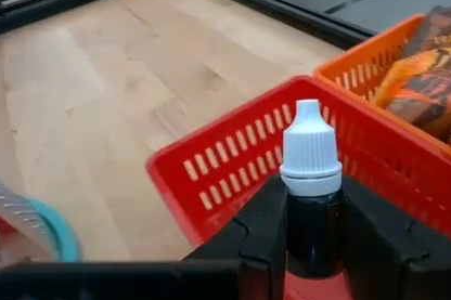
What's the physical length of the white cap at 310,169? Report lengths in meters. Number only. 0.027
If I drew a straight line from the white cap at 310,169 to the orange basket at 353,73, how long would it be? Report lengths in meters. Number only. 0.163
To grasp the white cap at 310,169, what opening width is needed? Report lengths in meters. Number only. 0.015
